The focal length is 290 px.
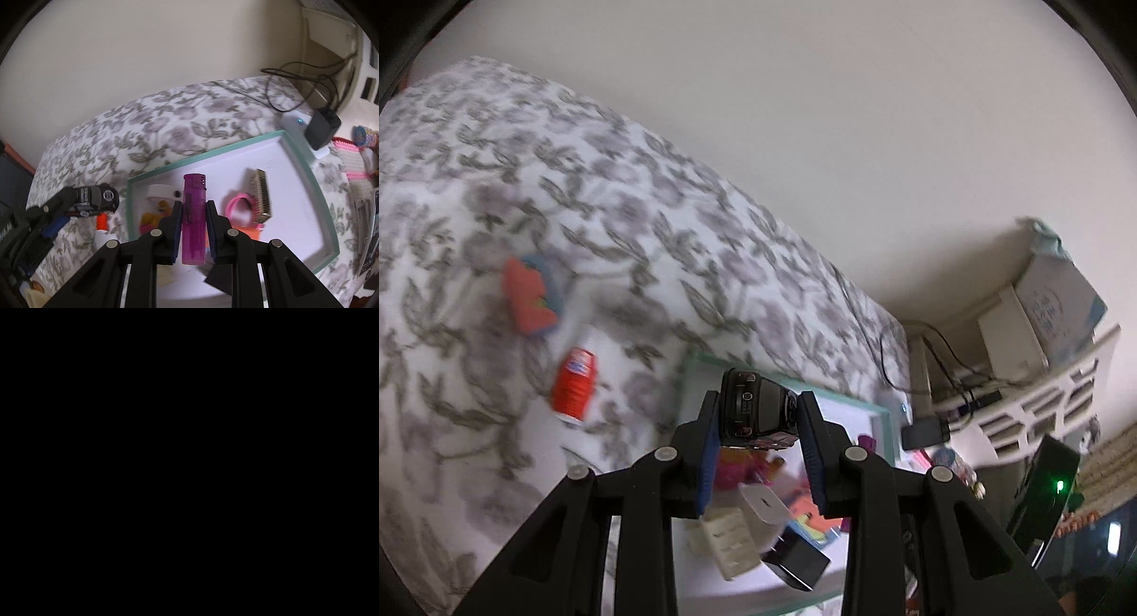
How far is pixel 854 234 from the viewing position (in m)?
0.477

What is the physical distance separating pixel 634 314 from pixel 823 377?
0.785ft

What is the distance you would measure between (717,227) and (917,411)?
1.711 feet

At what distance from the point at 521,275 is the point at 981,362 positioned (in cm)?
97.7

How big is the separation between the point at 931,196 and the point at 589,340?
529mm

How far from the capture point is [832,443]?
8.3 cm

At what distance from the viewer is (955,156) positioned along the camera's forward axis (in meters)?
0.331

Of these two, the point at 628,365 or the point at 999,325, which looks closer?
the point at 628,365

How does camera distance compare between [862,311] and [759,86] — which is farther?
[862,311]

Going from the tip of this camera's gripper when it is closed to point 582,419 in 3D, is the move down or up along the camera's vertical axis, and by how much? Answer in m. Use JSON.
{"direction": "down", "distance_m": 0.031}

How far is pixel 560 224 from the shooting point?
22.6 cm

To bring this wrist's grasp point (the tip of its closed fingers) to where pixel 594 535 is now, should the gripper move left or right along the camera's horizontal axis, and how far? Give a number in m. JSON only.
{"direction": "left", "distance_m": 0.040}

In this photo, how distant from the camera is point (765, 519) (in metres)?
0.172

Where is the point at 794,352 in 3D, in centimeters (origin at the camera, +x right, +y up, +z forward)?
(4.5, -3.2, 34.8)

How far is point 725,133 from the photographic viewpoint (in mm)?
378

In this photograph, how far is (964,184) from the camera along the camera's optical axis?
362 millimetres

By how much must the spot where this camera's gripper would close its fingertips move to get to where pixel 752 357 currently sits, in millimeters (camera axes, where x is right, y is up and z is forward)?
(-4, 2, 175)

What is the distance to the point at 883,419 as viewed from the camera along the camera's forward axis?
1.212ft

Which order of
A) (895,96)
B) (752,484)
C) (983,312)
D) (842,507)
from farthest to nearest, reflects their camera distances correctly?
(983,312) → (895,96) → (752,484) → (842,507)

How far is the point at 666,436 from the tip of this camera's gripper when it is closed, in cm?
12.4

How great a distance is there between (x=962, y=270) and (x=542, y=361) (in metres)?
0.683

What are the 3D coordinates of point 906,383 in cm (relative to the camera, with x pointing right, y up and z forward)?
(29.4, -11.4, 50.7)

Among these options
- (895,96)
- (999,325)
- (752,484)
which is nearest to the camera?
(752,484)

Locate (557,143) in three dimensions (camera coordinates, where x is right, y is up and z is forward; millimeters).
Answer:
(-260, 239, 257)

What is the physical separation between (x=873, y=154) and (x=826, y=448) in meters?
0.449

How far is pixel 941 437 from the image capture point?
0.316m

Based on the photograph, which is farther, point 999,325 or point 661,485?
point 999,325
